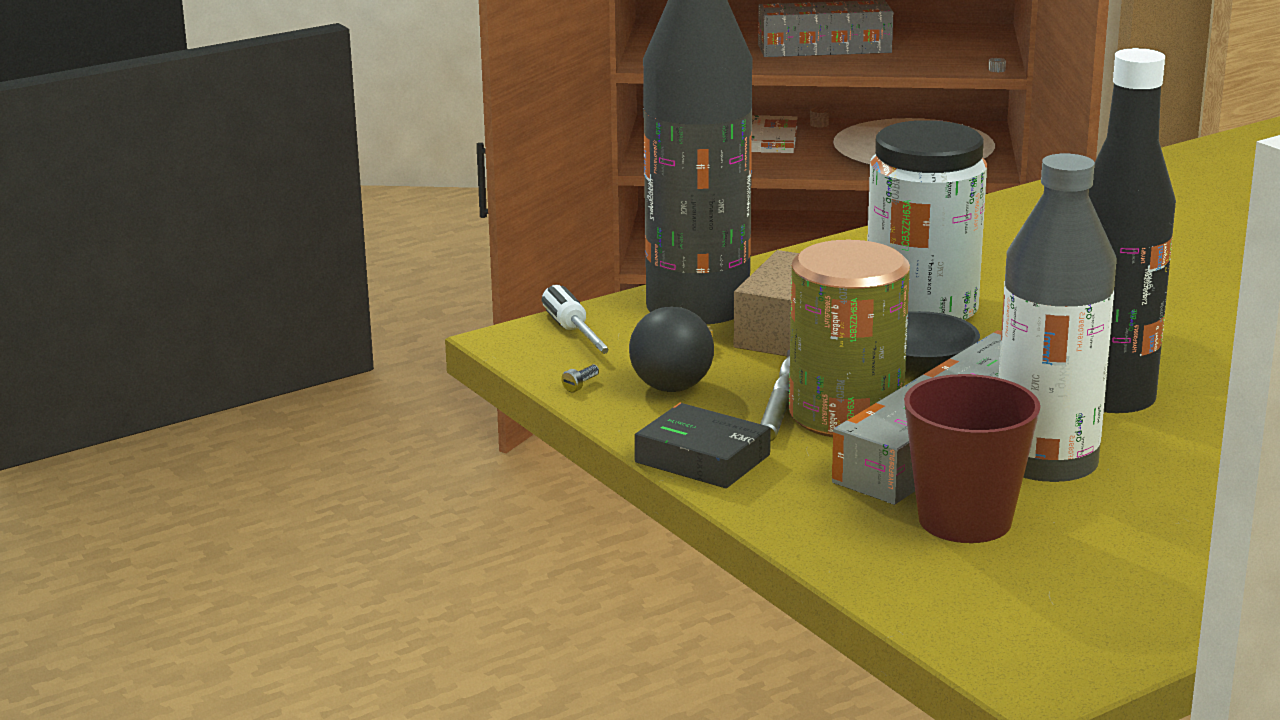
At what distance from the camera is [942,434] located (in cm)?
117.7

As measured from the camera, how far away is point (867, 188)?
3.291 meters

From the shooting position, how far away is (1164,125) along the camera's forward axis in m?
4.065

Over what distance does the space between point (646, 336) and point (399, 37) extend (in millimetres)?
2939

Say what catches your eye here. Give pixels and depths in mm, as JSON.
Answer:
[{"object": "bolt", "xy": [578, 377], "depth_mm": 1396}]

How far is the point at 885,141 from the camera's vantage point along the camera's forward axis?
57.34 inches

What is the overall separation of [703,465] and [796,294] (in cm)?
12.7

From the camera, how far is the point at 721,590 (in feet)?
9.326

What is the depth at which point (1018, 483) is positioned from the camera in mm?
1205

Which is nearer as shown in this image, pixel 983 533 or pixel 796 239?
pixel 983 533

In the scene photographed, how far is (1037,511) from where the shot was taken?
1245 millimetres

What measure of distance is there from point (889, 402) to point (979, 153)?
0.244 metres

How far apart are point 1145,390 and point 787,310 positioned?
0.245 m

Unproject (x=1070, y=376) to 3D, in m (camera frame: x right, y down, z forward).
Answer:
(0.256, 0.010, 1.249)

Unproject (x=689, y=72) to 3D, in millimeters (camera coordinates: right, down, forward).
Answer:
(34, -195, 1426)

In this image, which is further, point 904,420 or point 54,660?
point 54,660

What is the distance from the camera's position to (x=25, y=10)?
11.130 feet

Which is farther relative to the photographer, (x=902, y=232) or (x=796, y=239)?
(x=796, y=239)
